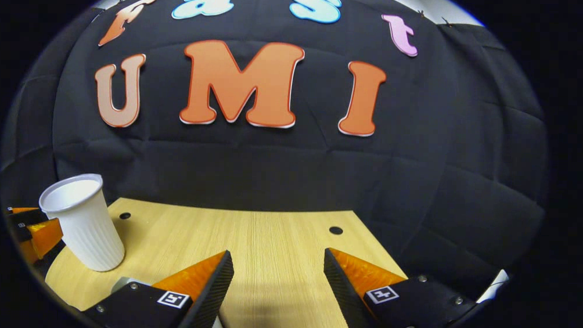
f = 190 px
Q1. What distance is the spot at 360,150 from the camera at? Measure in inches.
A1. Roughly 26.6 in.

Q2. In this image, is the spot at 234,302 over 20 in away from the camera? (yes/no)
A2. No.

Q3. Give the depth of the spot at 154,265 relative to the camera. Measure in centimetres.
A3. Roughly 33.2 cm.

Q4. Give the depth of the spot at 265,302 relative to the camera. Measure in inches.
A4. Roughly 11.8 in.

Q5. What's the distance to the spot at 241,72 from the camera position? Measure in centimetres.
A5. Roughly 51.3 cm.

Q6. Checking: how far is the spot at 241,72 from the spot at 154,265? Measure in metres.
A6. Roughly 0.710 m.

